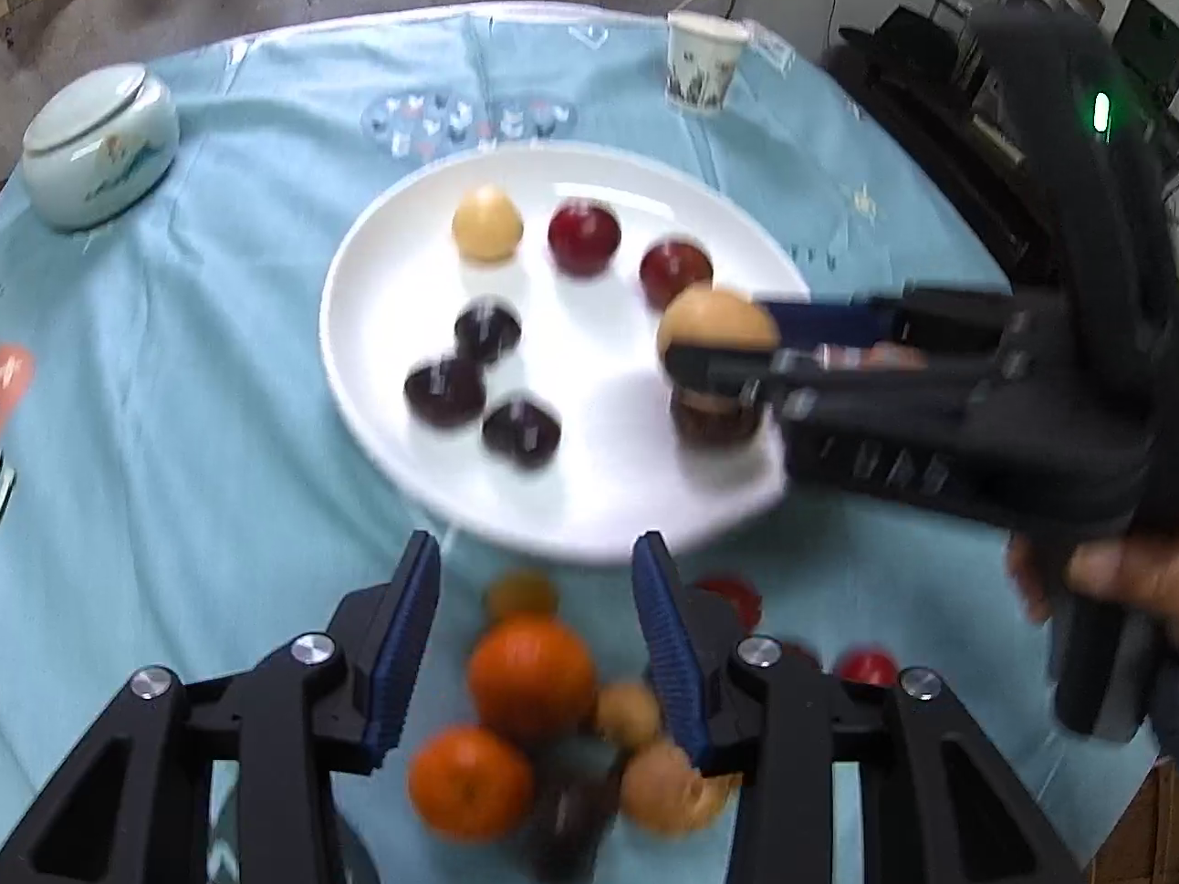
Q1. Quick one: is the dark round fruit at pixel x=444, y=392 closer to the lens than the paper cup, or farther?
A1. Closer

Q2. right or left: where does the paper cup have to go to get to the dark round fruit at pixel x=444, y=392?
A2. Left

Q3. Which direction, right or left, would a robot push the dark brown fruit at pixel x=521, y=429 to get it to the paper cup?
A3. Right

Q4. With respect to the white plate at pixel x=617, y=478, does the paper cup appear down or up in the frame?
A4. Up

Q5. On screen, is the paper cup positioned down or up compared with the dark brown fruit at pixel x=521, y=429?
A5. Up

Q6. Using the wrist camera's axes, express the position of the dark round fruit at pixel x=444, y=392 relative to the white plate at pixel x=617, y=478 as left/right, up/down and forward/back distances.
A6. Left by 74 millimetres, up by 38 millimetres, back by 16 millimetres

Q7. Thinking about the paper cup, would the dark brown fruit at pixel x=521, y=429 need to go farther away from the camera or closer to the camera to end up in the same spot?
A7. Farther

